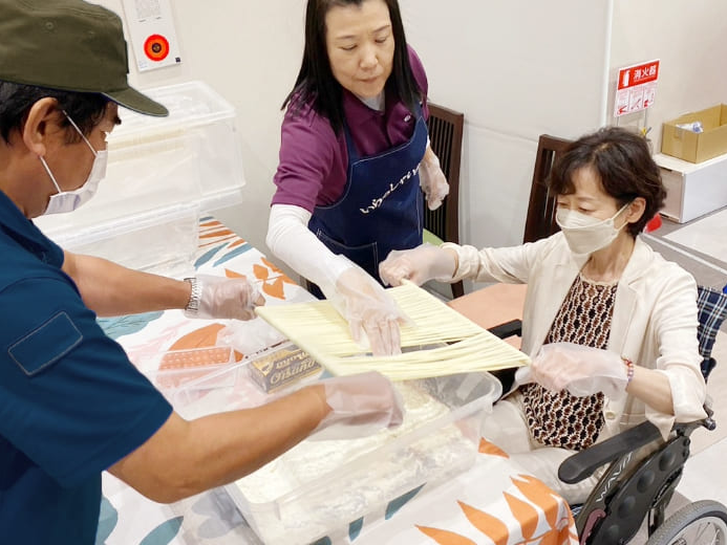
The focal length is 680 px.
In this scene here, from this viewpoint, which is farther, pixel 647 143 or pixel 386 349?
pixel 647 143

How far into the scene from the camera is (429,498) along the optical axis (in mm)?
1246

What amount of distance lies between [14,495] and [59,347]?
0.25 m

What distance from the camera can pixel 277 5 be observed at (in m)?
3.02

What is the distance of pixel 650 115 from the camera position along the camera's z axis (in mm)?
4148

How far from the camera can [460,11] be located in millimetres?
2820

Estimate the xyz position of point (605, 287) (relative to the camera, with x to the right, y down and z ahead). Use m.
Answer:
(0.61, 0.04, 1.71)

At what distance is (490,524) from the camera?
119cm

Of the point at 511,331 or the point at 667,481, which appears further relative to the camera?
the point at 511,331

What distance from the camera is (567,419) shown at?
68.1 inches

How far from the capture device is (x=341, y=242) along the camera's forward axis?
2.16 metres

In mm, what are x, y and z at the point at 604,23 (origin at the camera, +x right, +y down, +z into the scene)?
(797, -823, 2239)

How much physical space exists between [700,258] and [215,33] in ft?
8.83

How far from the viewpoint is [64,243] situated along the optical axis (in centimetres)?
207

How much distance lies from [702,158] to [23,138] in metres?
4.01

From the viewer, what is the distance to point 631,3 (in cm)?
372

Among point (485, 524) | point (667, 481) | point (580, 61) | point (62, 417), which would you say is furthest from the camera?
point (580, 61)

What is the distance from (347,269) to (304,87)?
0.56m

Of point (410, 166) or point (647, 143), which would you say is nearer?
point (647, 143)

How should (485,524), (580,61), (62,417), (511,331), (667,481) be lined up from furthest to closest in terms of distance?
(580,61) → (511,331) → (667,481) → (485,524) → (62,417)

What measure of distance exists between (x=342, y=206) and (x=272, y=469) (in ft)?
3.06

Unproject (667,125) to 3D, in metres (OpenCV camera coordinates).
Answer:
(1.86, -0.90, 4.14)

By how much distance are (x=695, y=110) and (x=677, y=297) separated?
3.29m
